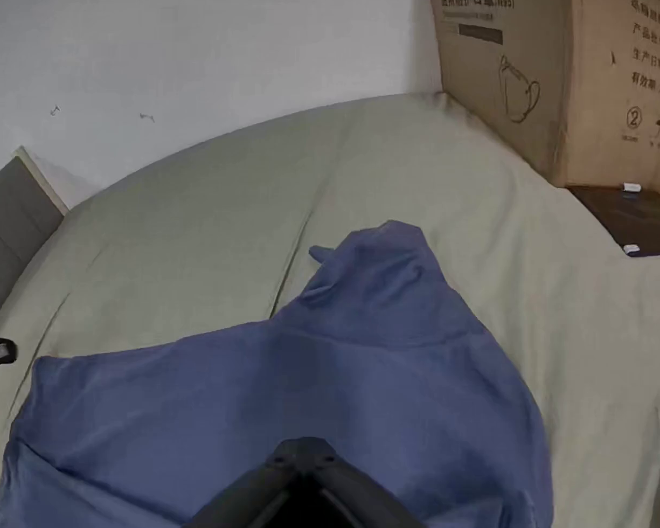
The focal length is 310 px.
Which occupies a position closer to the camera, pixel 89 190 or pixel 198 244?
pixel 198 244

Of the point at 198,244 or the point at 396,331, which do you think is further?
the point at 198,244

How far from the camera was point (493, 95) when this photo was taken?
1.756ft

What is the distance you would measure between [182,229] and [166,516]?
0.449 m

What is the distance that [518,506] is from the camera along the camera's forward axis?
0.141 metres

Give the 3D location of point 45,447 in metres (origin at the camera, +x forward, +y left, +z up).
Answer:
(0.221, 0.364, -0.219)

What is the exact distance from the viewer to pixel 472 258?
0.321 metres

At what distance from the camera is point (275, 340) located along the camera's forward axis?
27.6 centimetres

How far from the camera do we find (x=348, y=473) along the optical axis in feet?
0.236

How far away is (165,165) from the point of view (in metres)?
0.854

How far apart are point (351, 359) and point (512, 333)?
15.3 centimetres

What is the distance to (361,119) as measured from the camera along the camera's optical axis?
704 millimetres

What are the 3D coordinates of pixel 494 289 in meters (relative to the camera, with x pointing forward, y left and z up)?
(0.286, -0.169, -0.020)

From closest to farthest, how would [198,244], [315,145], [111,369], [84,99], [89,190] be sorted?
[111,369] → [198,244] → [315,145] → [84,99] → [89,190]

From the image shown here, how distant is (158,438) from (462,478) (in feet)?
0.871

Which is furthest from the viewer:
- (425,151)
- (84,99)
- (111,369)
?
(84,99)

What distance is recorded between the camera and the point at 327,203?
17.70 inches

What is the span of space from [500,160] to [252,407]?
532 mm

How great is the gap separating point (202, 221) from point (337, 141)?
12.68 inches

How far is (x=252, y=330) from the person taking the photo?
29.5 cm

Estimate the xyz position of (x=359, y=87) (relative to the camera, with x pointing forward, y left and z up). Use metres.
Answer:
(0.846, -0.099, 0.542)

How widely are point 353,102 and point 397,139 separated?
0.359m
